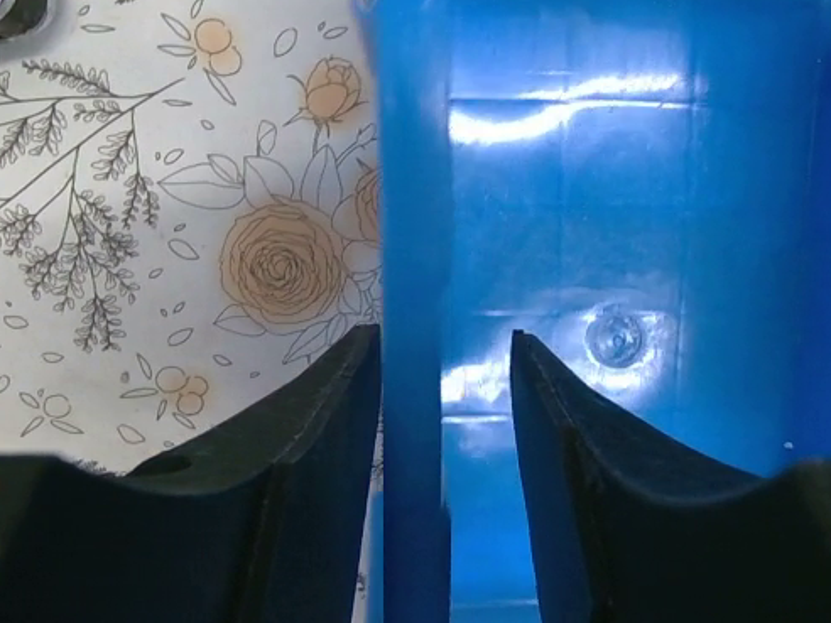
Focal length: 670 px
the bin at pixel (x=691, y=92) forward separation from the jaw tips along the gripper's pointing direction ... 0.093 meters
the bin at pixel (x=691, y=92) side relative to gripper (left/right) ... Right
